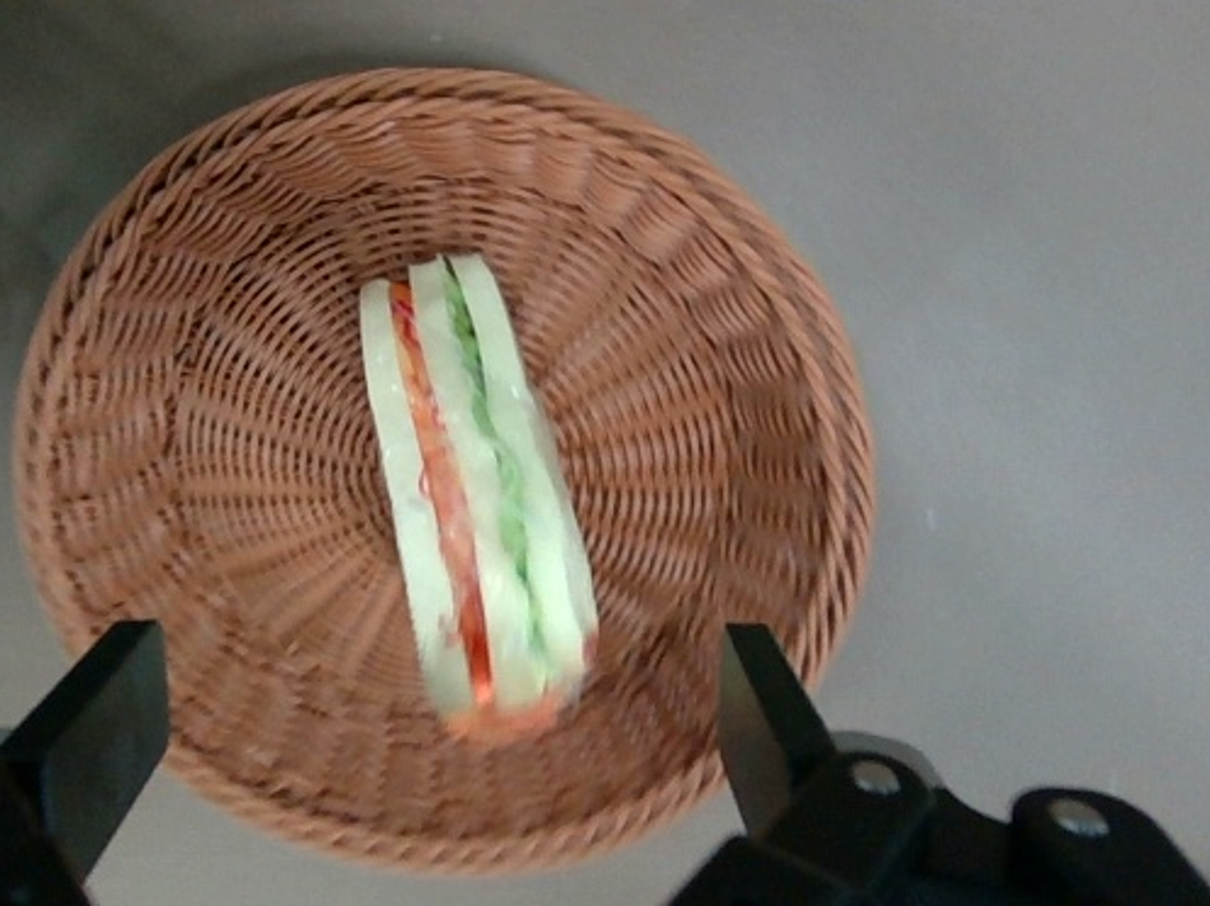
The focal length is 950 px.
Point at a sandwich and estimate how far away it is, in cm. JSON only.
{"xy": [473, 495], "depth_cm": 27.6}
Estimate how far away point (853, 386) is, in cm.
30.5
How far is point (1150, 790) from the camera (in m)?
0.399
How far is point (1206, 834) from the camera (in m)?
0.403
